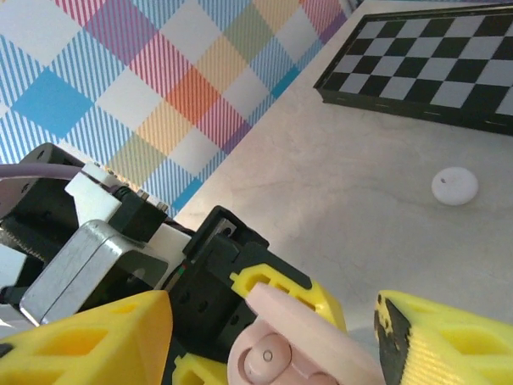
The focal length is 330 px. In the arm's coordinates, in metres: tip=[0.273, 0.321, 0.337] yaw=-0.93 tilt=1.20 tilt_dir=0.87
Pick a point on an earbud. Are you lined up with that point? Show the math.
Earbud: pixel (268, 359)
Going straight down, the gripper lands at: (311, 328)
Error right in the picture: about -0.031 m
Error up in the picture: about -0.002 m
Picture right, in the arm's axes = (cos(yaw), sin(yaw)) = (cos(-0.93), sin(-0.93)) = (0.598, -0.802)
Picture up, in the arm's axes = (-sin(yaw), cos(yaw)) = (0.802, 0.598)
Move = error right * picture right + error up * picture up = -0.031 * (0.598, -0.802) + (-0.002) * (0.802, 0.598) = (-0.020, 0.024) m
Goal = tip + move = (0.273, 0.321) + (-0.020, 0.024) = (0.253, 0.345) m
Distance to move = sqrt((-0.020)^2 + 0.024^2) = 0.031 m
Lined up (within 0.02 m)? 0.031 >= 0.02, so no
